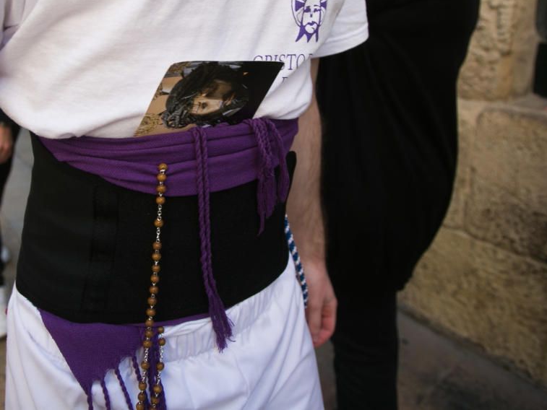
Prompt: Planning a pinch grasp on the blue striped cord at pixel [296, 260]: how wide is it? (in cm) Return JSON.
Response: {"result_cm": 1.0}

Prompt: Can you estimate how long the purple braided cord at pixel [206, 245] is? (in cm) Return JSON.
Response: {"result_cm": 26.8}

Prompt: From where this photo was taken, how far away is the black hooded garment at pixel [397, 98]? (in cm) Return JSON.
Response: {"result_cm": 146.9}

Prompt: Give the 3D distance separating the black back support belt at pixel [121, 239] and the purple braided cord at pixel [206, 245]. (in cm) Return JSON.
Response: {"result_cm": 10.0}

